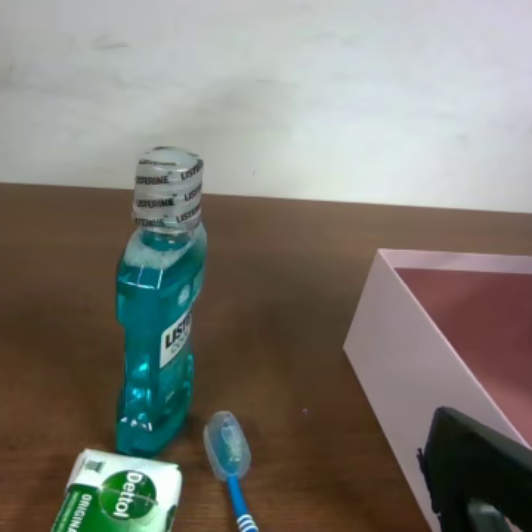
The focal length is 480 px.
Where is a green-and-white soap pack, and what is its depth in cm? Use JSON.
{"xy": [123, 489], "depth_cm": 23.0}
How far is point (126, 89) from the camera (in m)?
0.558
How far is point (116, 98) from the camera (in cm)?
56.3
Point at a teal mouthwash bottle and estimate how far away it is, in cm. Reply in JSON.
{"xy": [164, 251], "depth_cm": 22.4}
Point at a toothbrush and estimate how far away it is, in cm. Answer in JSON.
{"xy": [223, 441], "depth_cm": 27.6}
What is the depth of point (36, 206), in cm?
55.5
